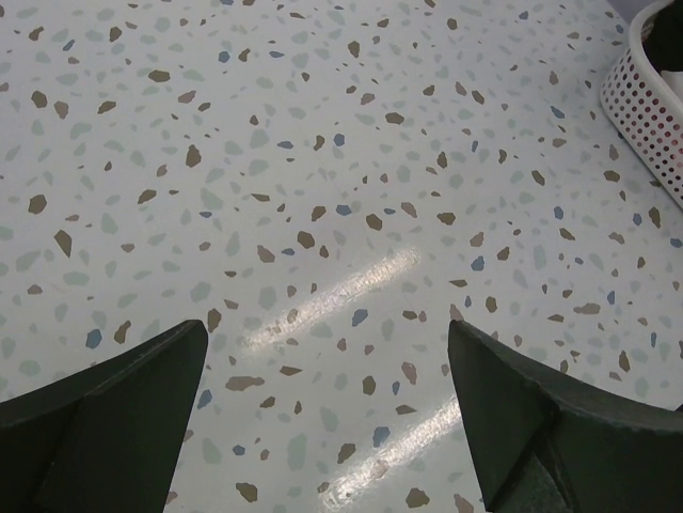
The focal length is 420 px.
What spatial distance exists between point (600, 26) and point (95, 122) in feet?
2.12

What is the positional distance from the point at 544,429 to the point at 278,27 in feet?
1.67

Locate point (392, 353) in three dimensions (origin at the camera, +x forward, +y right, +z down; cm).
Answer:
(37.5, 3.9, 8.4)

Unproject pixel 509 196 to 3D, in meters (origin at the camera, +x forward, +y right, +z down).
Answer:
(0.451, 0.175, -0.069)

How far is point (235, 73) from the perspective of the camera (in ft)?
1.46

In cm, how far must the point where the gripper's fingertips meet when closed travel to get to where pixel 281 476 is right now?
23.7

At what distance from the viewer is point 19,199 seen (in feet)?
1.19

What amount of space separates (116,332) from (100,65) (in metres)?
0.28

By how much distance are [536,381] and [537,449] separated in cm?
1.4

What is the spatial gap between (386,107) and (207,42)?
0.21 metres

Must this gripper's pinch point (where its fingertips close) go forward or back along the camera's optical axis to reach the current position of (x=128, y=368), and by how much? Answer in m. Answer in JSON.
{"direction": "back", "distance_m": 0.052}

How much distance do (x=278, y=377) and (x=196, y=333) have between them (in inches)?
8.90

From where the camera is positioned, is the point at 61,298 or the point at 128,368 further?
the point at 61,298

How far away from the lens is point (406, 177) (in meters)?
0.44

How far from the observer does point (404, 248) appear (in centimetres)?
41.0

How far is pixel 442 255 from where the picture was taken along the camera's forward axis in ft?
1.36

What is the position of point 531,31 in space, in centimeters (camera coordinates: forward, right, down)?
(54.2, 24.2, -30.1)

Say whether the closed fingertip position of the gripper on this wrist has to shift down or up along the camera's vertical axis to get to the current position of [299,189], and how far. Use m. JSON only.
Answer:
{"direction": "up", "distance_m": 0.094}

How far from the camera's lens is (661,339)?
1.394 feet

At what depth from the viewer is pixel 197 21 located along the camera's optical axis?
0.46m

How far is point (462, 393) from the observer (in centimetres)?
13.0

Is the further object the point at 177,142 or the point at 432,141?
the point at 432,141

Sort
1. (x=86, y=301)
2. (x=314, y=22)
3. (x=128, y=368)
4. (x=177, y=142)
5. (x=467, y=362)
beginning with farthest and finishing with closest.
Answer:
1. (x=314, y=22)
2. (x=177, y=142)
3. (x=86, y=301)
4. (x=467, y=362)
5. (x=128, y=368)

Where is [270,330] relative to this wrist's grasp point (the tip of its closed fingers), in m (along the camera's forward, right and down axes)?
(0.215, -0.060, 0.037)

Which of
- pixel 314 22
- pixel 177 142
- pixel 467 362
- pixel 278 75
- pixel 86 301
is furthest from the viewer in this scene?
pixel 314 22

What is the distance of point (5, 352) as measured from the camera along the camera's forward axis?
324 millimetres

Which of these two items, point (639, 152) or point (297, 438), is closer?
point (297, 438)
